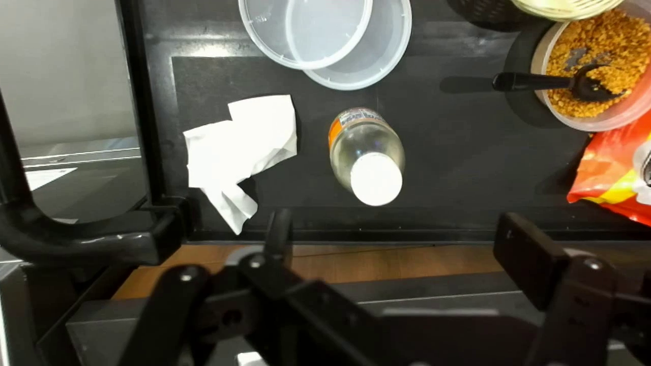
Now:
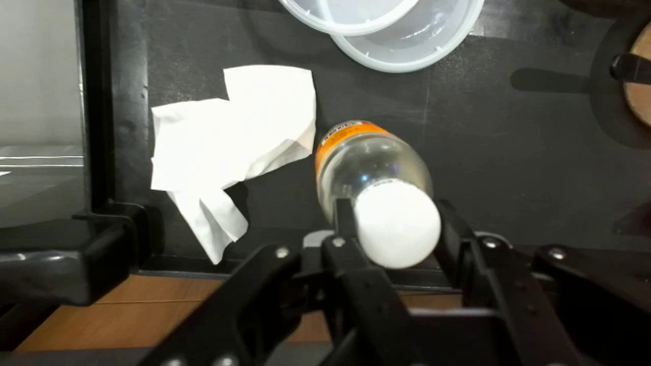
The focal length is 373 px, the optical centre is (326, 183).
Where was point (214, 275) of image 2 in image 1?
[238, 242]
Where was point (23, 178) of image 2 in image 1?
[88, 172]
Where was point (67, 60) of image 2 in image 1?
[106, 62]
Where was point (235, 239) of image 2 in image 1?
[249, 216]
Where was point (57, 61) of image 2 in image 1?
[98, 65]
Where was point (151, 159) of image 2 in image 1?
[187, 166]
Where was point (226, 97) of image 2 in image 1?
[231, 119]
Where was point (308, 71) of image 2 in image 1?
[288, 96]
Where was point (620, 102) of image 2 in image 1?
[531, 94]
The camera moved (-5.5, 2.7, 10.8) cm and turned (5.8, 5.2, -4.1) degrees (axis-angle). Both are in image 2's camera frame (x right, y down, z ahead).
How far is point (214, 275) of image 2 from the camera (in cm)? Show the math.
Same point in image 1: (238, 242)
Lens distortion: small
Without the rotation = (238, 242) rotated by (-5.8, -5.2, 4.1) degrees = (193, 276)
Parallax in x = 193 − 214 = -21 px
Pixels from centre = 193 − 326 = -133 px
Depth = (focal length × move right − pixels from centre × move ahead) / parallax = (373 × (-5.5) − (-133) × 10.8) / (-21) = (-2051.5 − (-1436.4)) / (-21) = -615.1 / (-21) = 29.3 cm
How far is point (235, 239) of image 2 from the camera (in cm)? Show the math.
Same point in image 1: (249, 216)
Lens distortion: small
Without the rotation = (249, 216) rotated by (-5.8, -5.2, 4.1) degrees = (208, 249)
Parallax in x = 208 − 235 = -27 px
Pixels from centre = 208 − 326 = -118 px
Depth = (focal length × move right − pixels from centre × move ahead) / parallax = (373 × (-5.5) − (-118) × 10.8) / (-27) = (-2051.5 − (-1274.4)) / (-27) = -777.1 / (-27) = 28.8 cm
